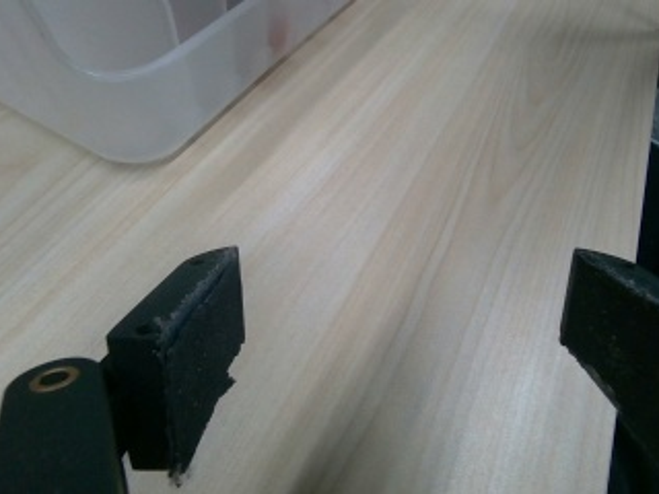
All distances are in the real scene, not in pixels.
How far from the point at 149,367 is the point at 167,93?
11.9 centimetres

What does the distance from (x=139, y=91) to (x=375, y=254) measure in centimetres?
9.9

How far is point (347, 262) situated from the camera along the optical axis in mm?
172

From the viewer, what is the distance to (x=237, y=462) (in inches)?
5.18

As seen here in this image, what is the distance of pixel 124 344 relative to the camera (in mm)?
65

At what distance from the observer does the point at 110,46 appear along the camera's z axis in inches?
8.64

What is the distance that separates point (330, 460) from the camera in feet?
0.440

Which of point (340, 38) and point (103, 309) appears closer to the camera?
point (103, 309)

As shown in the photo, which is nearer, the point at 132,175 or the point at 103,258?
the point at 103,258

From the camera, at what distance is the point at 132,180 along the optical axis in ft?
0.597

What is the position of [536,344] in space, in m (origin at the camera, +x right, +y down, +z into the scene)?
(0.078, 0.037, 0.162)

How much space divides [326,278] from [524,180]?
112 millimetres

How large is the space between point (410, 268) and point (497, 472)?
76mm

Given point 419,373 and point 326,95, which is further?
point 326,95

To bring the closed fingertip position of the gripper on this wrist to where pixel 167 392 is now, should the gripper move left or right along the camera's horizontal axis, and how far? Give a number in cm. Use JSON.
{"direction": "left", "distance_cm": 4.2}

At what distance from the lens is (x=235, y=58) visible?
18.4cm

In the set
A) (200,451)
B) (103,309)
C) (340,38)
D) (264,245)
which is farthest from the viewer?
(340,38)

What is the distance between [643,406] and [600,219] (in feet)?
0.515

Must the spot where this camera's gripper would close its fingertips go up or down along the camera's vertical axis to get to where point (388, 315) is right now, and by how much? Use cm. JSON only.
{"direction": "down", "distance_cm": 1.9}

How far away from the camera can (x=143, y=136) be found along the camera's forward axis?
6.61 inches

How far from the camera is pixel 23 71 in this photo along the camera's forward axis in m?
0.153

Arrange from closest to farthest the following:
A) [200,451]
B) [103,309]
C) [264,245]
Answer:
[200,451], [103,309], [264,245]

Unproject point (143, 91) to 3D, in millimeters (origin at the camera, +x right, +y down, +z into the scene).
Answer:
(-60, -50, 148)

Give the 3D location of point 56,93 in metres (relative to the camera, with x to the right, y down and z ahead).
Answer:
(-0.090, -0.051, 0.153)

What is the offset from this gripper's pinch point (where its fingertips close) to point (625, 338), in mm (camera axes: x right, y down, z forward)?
(32, 10, -38)

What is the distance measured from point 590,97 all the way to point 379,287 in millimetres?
190

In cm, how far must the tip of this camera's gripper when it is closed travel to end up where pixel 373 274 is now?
5.9
